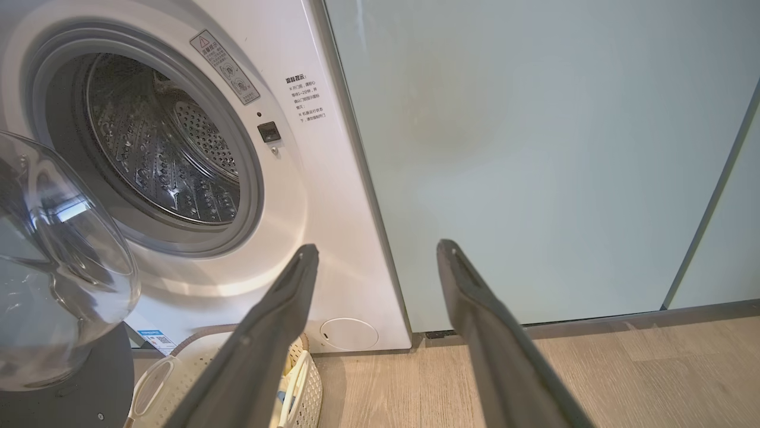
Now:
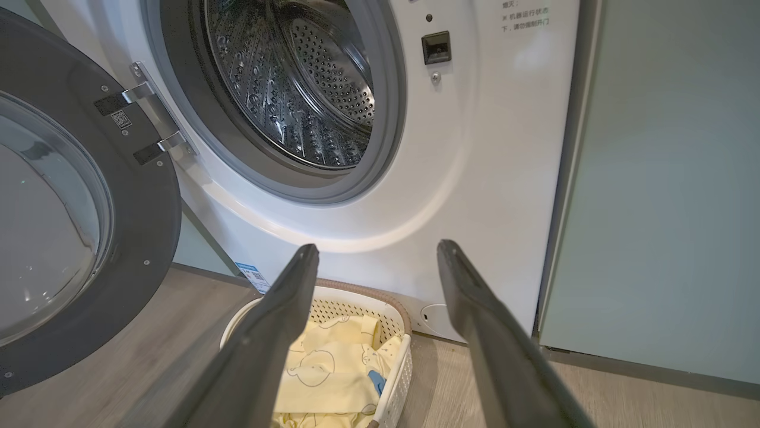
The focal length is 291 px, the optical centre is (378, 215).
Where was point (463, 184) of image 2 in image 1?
[313, 219]
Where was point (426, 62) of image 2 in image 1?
[265, 140]
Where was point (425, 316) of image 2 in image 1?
[325, 335]
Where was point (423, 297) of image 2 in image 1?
[316, 317]
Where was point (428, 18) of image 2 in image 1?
[259, 114]
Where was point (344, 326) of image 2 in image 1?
hidden
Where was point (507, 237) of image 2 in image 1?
[356, 252]
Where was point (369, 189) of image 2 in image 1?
[250, 235]
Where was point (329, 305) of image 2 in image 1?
hidden
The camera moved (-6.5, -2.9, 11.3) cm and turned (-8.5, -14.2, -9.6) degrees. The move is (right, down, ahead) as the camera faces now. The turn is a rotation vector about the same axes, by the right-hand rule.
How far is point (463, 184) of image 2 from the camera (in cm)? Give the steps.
In image 1: (313, 219)
Lens distortion: small
Without the rotation = (313, 219) rotated by (8.5, 14.2, 9.6) degrees = (390, 171)
Disparity in x = 390 - 463 = -73 px
Pixels from centre = 390 - 378 = 12 px
Depth = (focal length · move right - pixels from centre · move ahead) / disparity = (291 · (-6.5) - 12 · 11.3) / (-73) = (-1891.5 - 135.6) / (-73) = -2027.1 / (-73) = 27.8 cm
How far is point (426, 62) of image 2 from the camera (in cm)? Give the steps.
In image 1: (265, 140)
Lens distortion: small
Without the rotation = (265, 140) rotated by (8.5, 14.2, 9.6) degrees = (355, 86)
Disparity in x = 355 - 426 = -71 px
Pixels from centre = 355 - 378 = -23 px
Depth = (focal length · move right - pixels from centre · move ahead) / disparity = (291 · (-6.5) - (-23) · 11.3) / (-71) = (-1891.5 - (-259.9)) / (-71) = -1631.6 / (-71) = 23.0 cm
